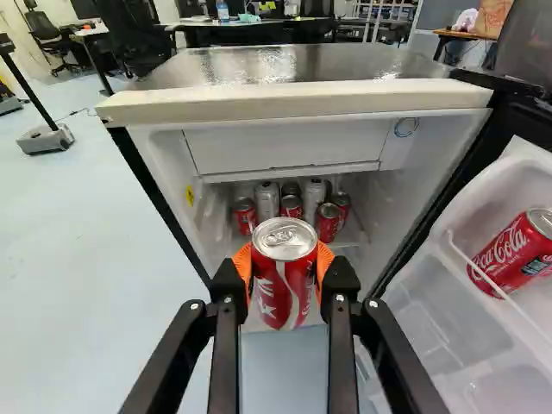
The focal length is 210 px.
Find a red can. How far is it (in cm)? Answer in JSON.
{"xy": [285, 294], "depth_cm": 18.3}
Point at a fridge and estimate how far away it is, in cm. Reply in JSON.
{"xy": [297, 98], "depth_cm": 21.2}
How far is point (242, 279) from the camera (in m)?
0.140
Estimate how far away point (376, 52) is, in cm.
39.7
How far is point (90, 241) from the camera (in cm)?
108.7
